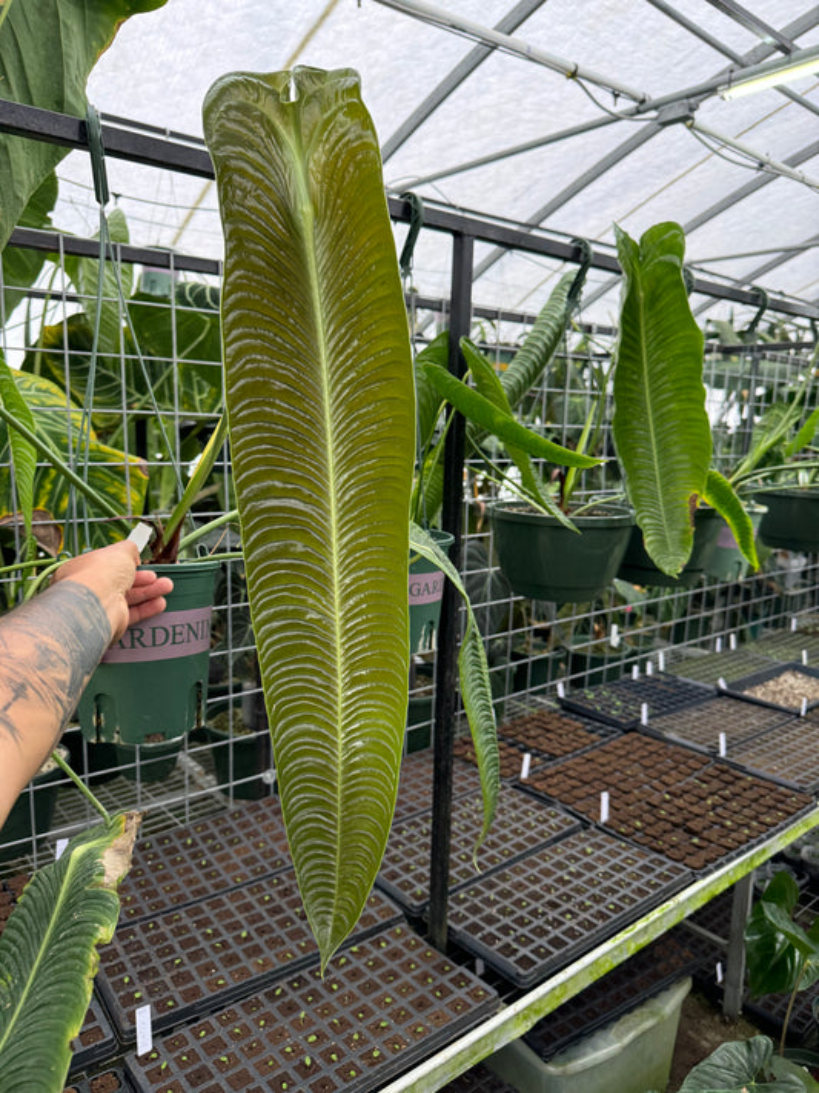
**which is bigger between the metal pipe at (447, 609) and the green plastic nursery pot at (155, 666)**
The metal pipe.

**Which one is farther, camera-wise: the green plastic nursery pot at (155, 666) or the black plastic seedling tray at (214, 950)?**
The black plastic seedling tray.

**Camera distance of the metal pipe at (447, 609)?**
5.7 feet.

